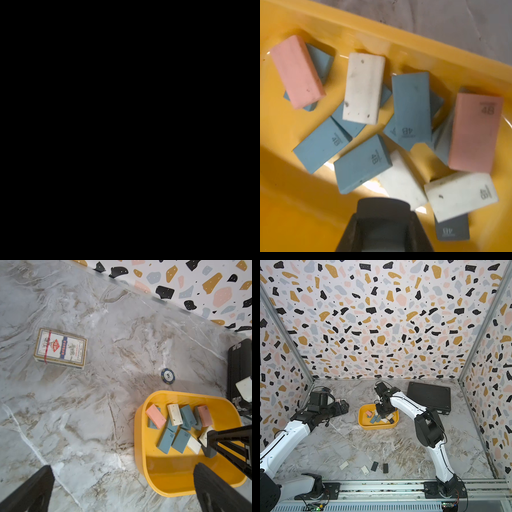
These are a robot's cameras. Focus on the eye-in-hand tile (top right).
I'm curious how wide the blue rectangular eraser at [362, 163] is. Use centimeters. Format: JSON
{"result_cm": 2.5}
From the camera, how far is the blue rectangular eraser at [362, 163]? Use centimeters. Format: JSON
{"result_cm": 14.4}
